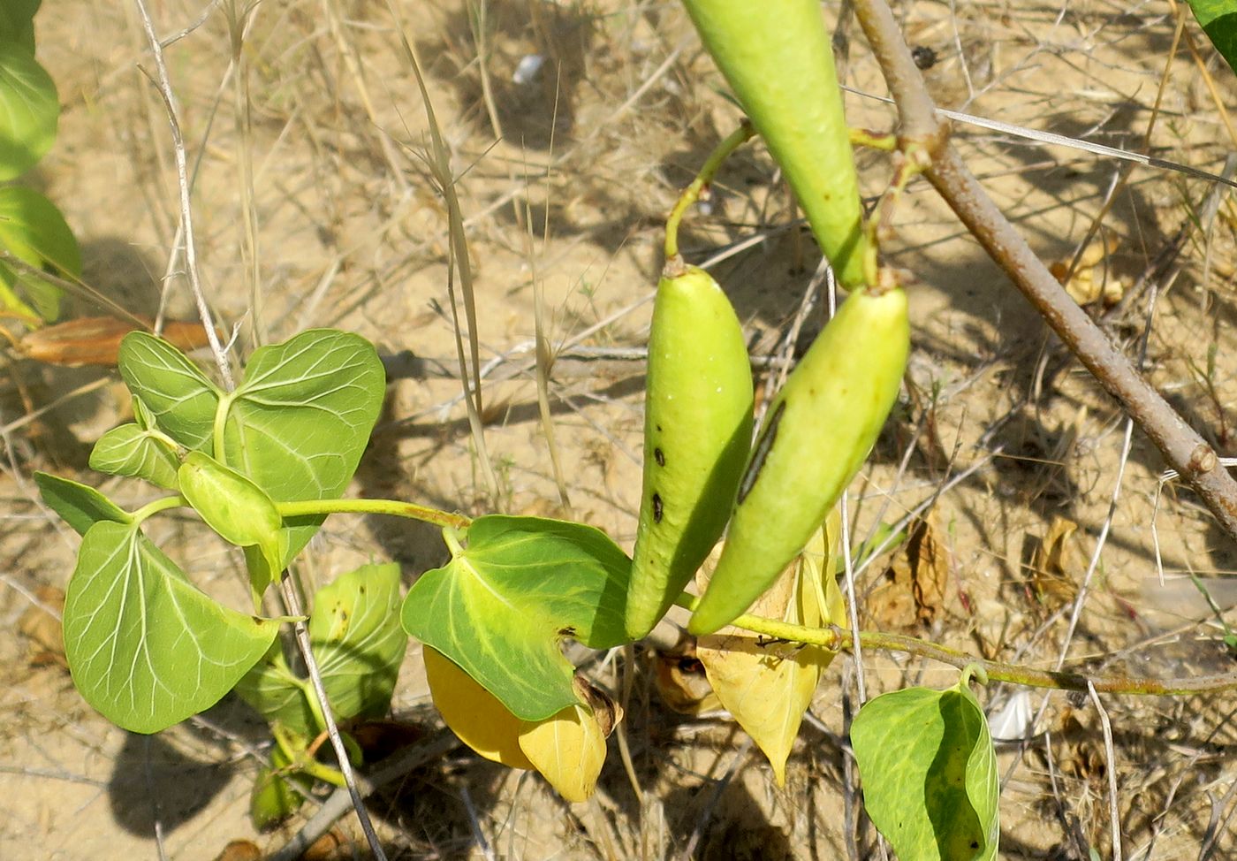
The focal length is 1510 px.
depth at pixel (1169, 570): 455 mm
the large green seed pod located at (689, 438) / pixel (813, 77) distance: 63 mm
camera range to the green leaf located at (306, 418): 357 mm
the large green seed pod located at (689, 438) camera depth: 256 mm
